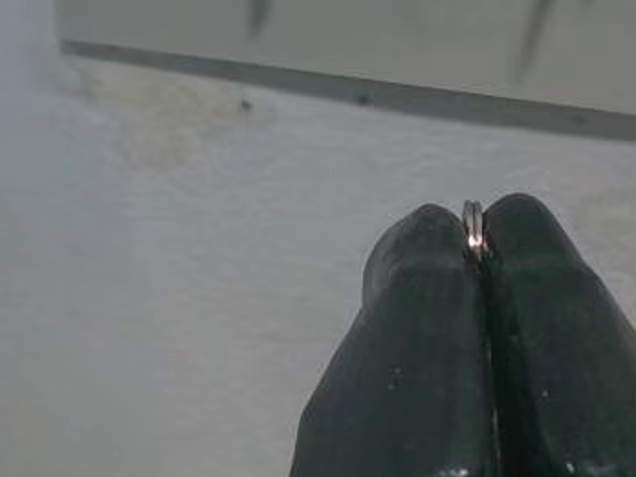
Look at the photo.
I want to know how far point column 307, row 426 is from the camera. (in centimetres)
Approx. 6.7 centimetres.
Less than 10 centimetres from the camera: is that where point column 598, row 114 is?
No.
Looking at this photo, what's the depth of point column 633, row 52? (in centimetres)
Approx. 21.9 centimetres.
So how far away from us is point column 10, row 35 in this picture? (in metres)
Approx. 0.321 metres.
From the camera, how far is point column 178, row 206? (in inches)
Approx. 12.7 inches.
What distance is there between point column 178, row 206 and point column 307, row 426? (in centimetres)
Approx. 26.3 centimetres.
